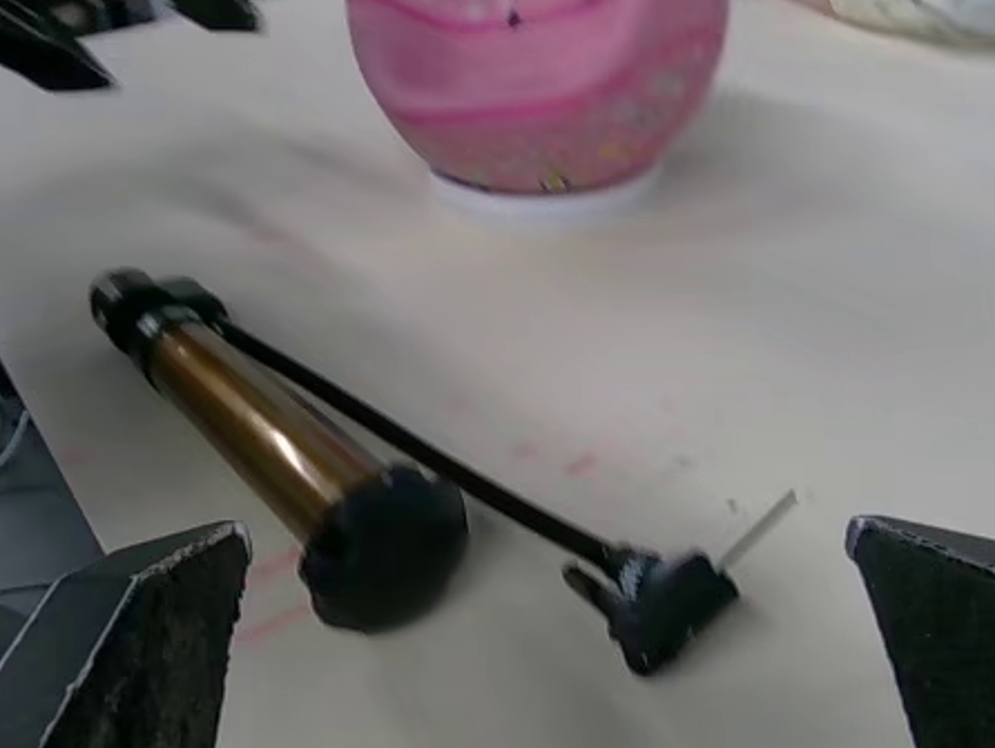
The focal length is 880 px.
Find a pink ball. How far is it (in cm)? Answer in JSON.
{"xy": [527, 74], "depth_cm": 36.1}
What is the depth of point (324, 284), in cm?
36.8
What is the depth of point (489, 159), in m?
0.388
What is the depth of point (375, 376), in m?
0.311
